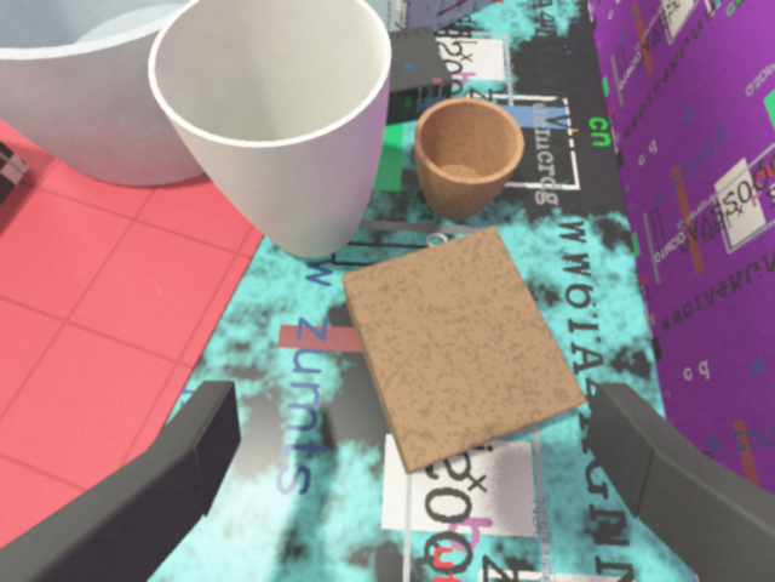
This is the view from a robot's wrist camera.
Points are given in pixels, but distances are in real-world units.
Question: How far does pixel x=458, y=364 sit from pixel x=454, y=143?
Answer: Approximately 118 millimetres.

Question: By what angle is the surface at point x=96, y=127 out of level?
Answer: Approximately 86 deg.

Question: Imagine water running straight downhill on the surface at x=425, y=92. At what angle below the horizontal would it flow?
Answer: Approximately 89 deg.

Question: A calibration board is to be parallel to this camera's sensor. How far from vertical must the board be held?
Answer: Approximately 67 deg.

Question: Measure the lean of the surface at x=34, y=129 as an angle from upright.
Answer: Approximately 5 deg.

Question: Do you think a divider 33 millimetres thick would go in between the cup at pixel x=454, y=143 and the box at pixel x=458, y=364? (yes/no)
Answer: No.

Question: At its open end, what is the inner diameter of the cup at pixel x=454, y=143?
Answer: Approximately 42 millimetres.

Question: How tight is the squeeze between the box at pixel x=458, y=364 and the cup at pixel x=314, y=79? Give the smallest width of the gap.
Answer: Approximately 20 millimetres.

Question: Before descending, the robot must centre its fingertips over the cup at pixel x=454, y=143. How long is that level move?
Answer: Approximately 122 millimetres.

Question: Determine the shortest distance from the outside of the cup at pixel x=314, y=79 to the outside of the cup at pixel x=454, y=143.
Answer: Approximately 18 millimetres.

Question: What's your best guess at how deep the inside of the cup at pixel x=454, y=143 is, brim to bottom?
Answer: Approximately 35 millimetres.

